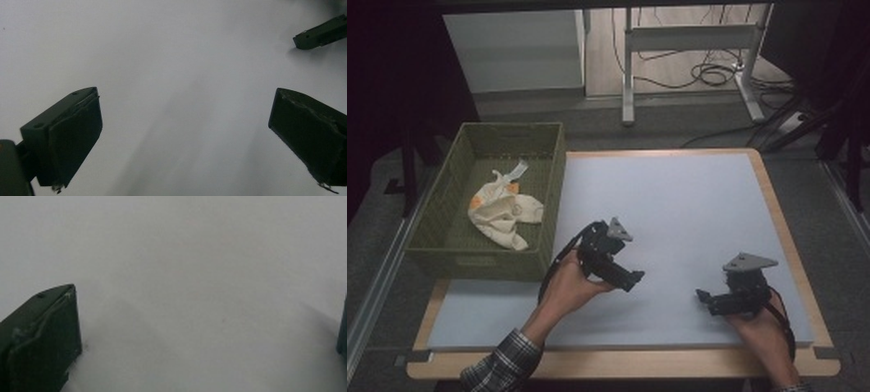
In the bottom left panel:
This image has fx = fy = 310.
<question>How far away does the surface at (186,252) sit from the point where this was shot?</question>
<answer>11.6cm</answer>
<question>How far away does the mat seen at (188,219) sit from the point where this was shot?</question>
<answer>12.3cm</answer>
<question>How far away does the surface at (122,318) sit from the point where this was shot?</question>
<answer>10.6cm</answer>
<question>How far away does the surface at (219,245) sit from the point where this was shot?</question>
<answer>11.8cm</answer>
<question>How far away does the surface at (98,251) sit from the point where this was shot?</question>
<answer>11.7cm</answer>
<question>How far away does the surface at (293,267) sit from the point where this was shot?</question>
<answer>11.2cm</answer>
